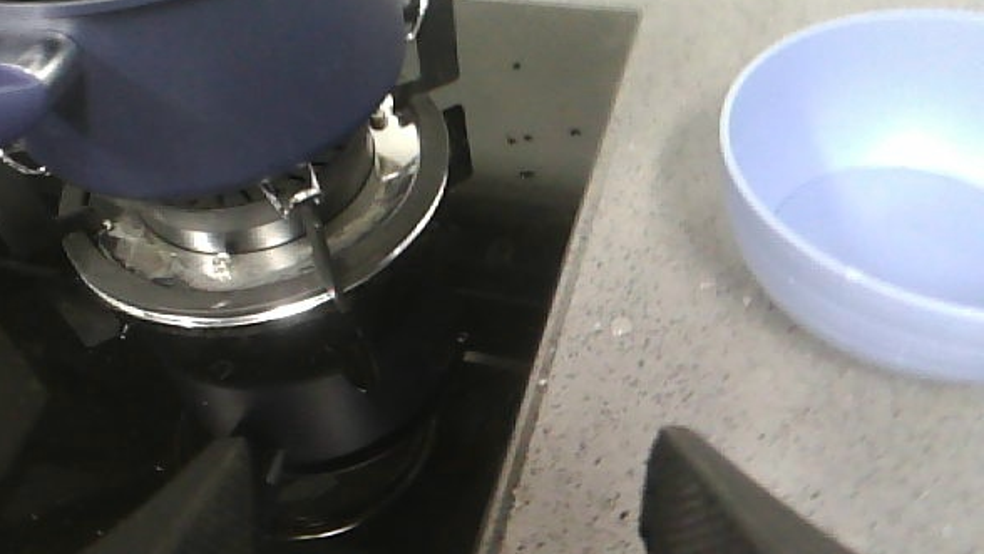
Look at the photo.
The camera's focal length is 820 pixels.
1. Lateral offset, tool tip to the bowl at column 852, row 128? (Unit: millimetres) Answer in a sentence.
For the fingers to line up with the bowl at column 852, row 128, the hand should shift 159 mm to the right.
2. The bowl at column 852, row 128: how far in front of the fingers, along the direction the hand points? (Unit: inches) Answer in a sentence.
The fingertips would come level with the bowl at column 852, row 128 after a forward move of 8.8 in.
